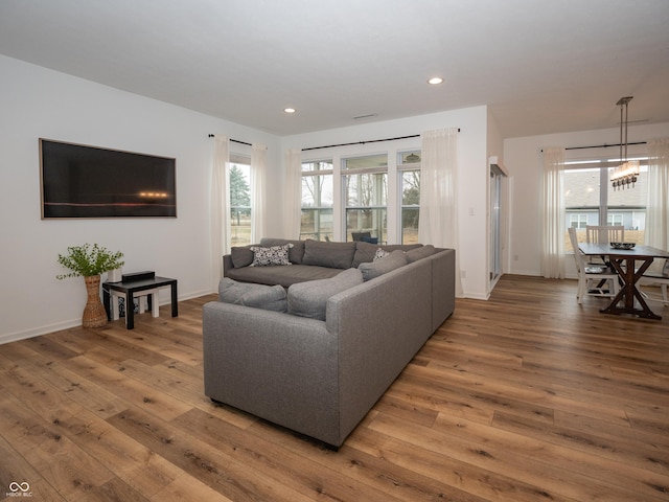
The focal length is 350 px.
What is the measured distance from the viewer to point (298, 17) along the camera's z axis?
8.81ft

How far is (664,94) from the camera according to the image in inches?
174

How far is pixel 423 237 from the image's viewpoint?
5449 millimetres

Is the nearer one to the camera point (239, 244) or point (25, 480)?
point (25, 480)

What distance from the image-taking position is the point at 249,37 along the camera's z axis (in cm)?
297

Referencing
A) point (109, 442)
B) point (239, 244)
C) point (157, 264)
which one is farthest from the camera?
point (239, 244)

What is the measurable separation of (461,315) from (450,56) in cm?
286

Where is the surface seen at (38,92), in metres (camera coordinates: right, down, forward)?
(-3.00, -1.60, 3.55)

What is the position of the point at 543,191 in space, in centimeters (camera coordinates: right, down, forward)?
(398, -113, 668)

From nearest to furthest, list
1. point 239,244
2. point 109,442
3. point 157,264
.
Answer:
point 109,442 → point 157,264 → point 239,244

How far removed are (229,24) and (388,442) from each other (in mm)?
3179

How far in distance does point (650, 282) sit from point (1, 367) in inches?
269

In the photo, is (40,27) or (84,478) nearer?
(84,478)

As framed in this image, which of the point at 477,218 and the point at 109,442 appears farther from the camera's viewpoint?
the point at 477,218

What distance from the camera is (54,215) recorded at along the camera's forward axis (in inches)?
146

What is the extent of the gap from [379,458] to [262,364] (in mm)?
783

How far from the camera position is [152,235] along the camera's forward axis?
4641 mm

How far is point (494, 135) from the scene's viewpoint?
5.66m

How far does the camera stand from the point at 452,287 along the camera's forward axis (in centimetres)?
414

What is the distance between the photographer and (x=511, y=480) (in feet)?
5.31

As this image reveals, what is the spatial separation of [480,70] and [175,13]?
293 centimetres

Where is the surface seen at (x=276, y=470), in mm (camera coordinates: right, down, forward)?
(-281, 1061, 1696)

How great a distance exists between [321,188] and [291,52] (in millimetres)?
3415
